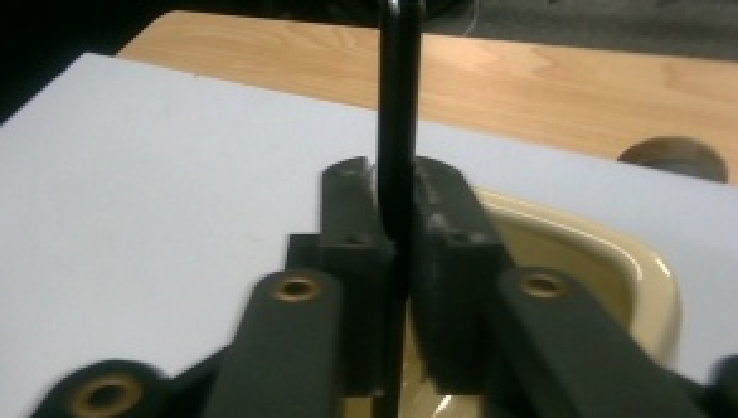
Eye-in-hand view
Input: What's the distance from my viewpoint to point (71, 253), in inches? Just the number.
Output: 14.1
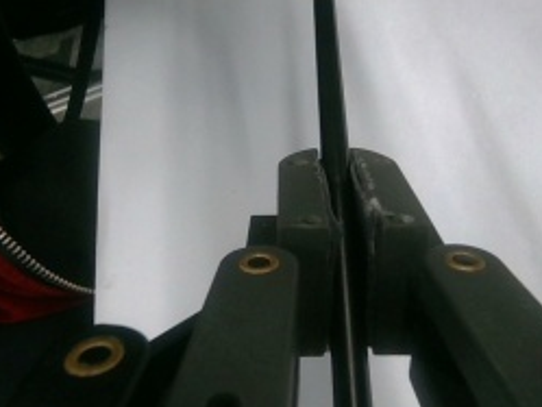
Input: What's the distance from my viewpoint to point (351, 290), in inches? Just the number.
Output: 3.6
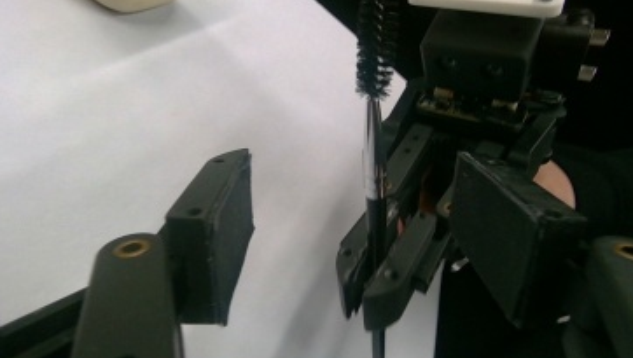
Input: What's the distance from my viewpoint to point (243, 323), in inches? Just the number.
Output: 7.6
